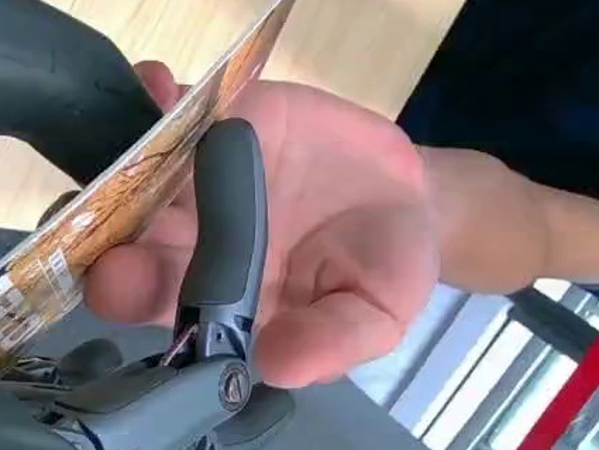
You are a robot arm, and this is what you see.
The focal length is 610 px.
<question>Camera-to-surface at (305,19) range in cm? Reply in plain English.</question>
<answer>The distance between the camera and the surface at (305,19) comes out to 42 centimetres.</answer>
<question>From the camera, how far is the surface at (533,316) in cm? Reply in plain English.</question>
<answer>In this image, the depth of the surface at (533,316) is roughly 322 centimetres.</answer>
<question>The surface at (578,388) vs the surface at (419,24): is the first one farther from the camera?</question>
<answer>yes</answer>
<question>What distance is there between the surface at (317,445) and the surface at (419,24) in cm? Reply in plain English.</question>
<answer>In the real scene, the surface at (317,445) and the surface at (419,24) are separated by 86 centimetres, point to point.</answer>
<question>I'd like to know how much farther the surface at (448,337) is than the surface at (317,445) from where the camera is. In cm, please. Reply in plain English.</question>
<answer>Taking the surface at (317,445) as the reference, the surface at (448,337) is farther away by 211 centimetres.</answer>
